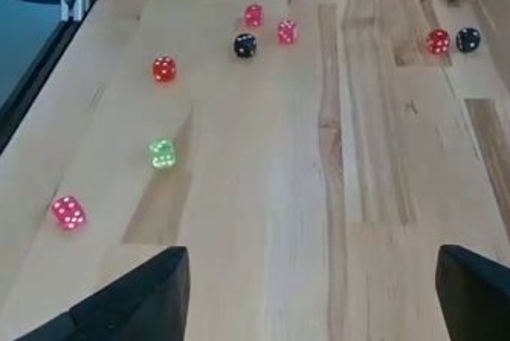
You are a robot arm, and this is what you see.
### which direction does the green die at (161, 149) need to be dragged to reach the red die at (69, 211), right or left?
Left.

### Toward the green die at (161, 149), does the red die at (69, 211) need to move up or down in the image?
Up.

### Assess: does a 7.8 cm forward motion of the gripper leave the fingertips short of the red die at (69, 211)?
Yes.

